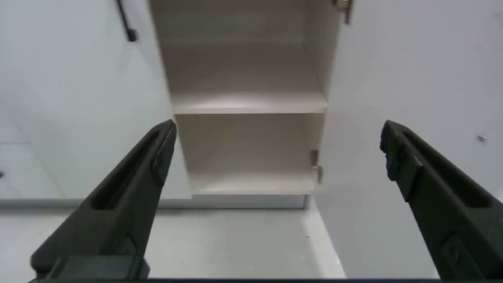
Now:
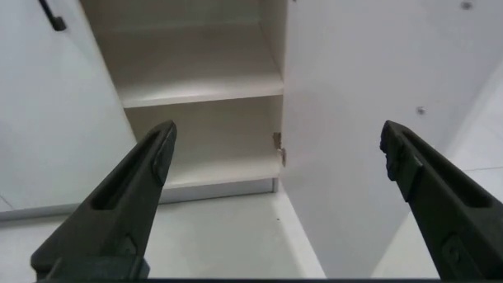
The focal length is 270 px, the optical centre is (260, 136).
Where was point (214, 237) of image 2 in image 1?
[243, 247]
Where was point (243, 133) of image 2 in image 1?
[279, 147]
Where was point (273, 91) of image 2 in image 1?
[315, 109]
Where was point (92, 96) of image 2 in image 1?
[149, 101]
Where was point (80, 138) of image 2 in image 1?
[132, 138]
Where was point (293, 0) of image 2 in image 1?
[347, 24]
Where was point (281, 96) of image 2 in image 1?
[323, 115]
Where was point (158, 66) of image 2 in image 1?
[207, 78]
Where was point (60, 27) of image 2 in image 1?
[133, 38]
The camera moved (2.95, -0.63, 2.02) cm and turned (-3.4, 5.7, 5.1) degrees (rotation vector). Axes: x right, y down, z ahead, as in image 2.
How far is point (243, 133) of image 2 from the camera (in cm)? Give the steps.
Match in image 1: (279, 147)
Lens distortion: small
With the camera's turn undone = (279, 147) rotated by (3.4, -5.7, -5.1) degrees = (252, 130)
Parallax in x = 252 − 243 = 9 px, too small to triangulate
Estimated depth ≈ 87.4 cm
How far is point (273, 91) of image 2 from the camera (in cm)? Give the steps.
Match in image 1: (315, 109)
Lens distortion: small
With the camera's turn undone = (315, 109) rotated by (3.4, -5.7, -5.1) degrees = (285, 90)
Parallax in x = 285 − 273 = 12 px
Pixels from centre = 285 − 260 = 25 px
Depth = (focal length × move right − pixels from centre × move ahead) / parallax = (270 × 2.95 − 25 × 2.02) / 12 = (796.5 − 50.5) / 12 = 746 / 12 = 62.2 cm
